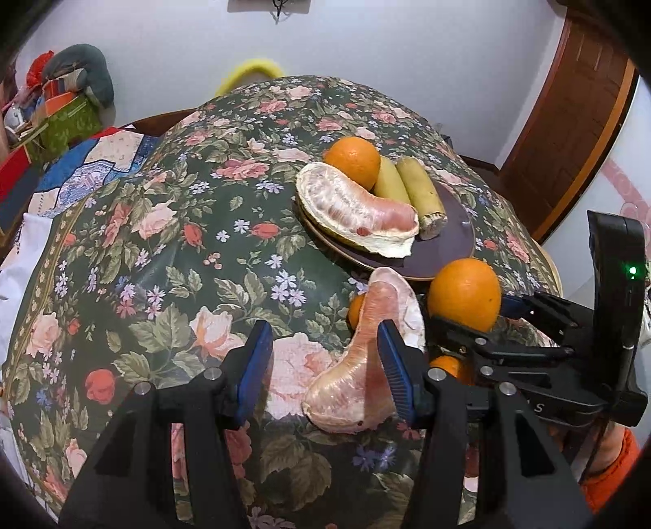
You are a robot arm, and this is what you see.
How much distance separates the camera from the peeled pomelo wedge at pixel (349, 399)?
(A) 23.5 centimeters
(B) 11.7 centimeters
B
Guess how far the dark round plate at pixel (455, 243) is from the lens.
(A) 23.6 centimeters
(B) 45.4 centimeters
A
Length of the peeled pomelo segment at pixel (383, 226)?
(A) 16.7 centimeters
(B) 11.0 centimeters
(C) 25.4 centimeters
B
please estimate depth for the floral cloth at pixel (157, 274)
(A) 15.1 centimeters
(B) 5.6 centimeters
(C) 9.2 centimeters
A
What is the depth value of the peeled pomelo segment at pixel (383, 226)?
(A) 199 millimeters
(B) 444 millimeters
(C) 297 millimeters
A
